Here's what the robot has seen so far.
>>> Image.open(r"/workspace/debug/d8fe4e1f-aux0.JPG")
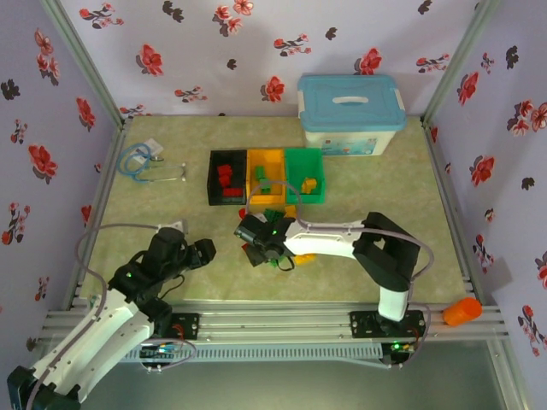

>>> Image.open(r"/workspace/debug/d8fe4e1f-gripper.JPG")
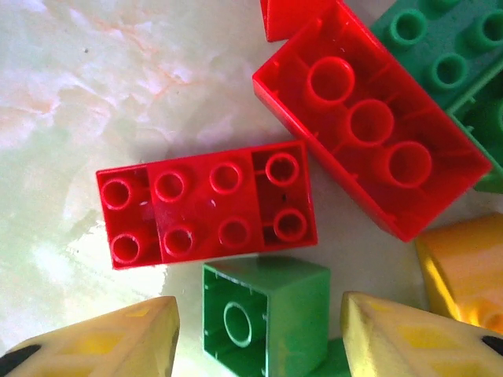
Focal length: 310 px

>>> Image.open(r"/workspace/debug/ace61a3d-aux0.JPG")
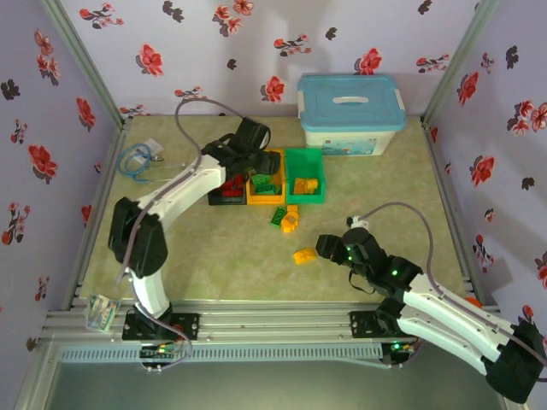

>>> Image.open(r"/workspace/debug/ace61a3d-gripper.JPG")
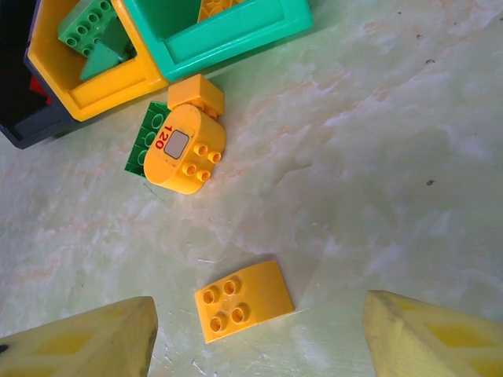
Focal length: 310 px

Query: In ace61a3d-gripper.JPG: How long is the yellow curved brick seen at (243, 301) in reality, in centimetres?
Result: roughly 5.9 centimetres
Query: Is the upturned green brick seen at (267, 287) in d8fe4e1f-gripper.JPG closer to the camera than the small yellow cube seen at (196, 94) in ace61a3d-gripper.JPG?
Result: yep
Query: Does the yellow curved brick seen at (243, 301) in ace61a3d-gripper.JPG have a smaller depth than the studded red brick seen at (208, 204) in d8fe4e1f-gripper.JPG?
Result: nope
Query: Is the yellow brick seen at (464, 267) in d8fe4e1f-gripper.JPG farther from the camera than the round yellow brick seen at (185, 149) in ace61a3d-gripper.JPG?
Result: nope
